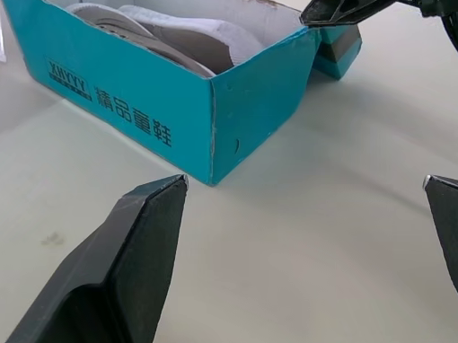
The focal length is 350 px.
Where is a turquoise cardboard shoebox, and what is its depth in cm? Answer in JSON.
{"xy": [199, 122], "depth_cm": 22.5}
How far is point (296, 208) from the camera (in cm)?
26.0
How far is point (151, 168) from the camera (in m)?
0.267
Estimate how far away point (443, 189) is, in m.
0.095
